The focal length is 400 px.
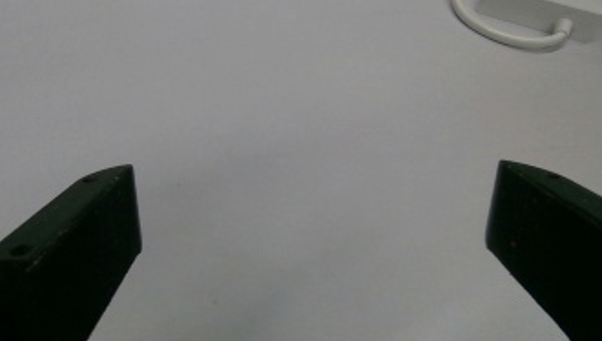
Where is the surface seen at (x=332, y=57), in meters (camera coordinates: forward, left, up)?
(0.264, -0.021, 0.076)

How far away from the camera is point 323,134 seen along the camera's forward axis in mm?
217

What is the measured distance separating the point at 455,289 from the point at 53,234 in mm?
153

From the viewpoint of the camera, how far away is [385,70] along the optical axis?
0.862 feet

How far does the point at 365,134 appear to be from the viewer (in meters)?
0.22

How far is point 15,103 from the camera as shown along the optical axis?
0.658 ft

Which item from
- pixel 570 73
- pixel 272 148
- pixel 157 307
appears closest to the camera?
pixel 157 307

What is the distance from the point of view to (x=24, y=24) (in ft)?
0.81

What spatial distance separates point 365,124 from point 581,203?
153 mm

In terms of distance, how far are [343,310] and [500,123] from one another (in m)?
0.16

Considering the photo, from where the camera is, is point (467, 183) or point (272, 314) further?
point (467, 183)

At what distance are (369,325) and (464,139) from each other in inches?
4.94

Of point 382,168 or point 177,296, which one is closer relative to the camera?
point 177,296

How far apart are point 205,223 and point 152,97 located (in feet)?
0.29

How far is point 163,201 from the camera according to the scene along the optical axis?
0.17 meters

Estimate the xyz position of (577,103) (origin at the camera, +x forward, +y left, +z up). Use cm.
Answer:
(26.7, -17.8, 4.4)

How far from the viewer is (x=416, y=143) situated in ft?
0.73

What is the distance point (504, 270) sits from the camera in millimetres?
177

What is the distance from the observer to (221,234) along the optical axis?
16.9 centimetres

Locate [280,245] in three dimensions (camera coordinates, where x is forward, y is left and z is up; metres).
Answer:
(0.170, 0.009, -0.032)

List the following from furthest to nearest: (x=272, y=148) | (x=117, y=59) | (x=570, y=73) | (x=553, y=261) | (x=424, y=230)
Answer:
(x=570, y=73)
(x=117, y=59)
(x=272, y=148)
(x=424, y=230)
(x=553, y=261)

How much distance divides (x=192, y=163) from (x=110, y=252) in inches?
4.52

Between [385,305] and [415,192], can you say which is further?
[415,192]
